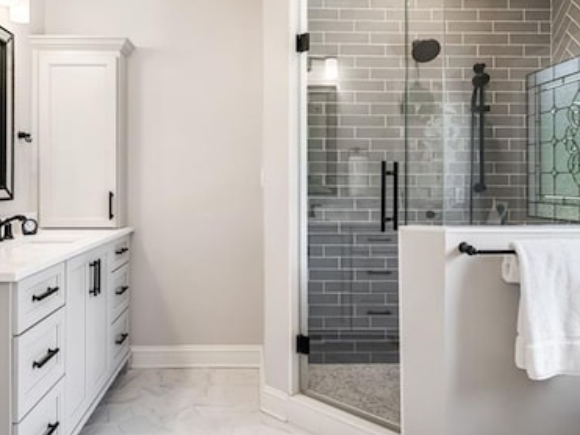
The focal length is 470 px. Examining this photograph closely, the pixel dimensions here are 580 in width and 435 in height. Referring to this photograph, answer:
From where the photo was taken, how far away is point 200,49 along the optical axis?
9.88ft

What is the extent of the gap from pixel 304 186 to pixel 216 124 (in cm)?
95

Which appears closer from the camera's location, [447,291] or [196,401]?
[447,291]

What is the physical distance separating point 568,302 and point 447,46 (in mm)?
1131

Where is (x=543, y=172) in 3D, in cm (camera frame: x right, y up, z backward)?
(108, 20, -210)

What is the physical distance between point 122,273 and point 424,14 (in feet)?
7.19

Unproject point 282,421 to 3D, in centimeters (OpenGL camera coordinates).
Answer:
(-5, -101, -251)

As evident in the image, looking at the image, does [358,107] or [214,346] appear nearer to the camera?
[358,107]

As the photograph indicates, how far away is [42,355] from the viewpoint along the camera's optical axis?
5.68ft

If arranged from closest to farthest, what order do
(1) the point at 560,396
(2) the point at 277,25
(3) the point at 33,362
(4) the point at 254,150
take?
(3) the point at 33,362 → (1) the point at 560,396 → (2) the point at 277,25 → (4) the point at 254,150

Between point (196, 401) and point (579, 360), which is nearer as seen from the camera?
point (579, 360)

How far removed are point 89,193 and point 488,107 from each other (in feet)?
7.40

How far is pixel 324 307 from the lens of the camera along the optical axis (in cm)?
253

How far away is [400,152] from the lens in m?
2.19

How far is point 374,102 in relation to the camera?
2.28 m

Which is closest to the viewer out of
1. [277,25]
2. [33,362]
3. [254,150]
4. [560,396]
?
[33,362]

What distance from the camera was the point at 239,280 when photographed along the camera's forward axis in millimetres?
3185

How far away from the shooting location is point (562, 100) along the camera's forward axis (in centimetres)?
209

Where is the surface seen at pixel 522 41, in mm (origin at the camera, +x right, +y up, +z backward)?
(1033, 790, -2115)

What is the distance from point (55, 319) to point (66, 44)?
5.81ft

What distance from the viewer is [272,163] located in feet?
8.19

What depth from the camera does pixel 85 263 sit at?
2179 millimetres

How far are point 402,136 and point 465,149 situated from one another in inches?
10.7
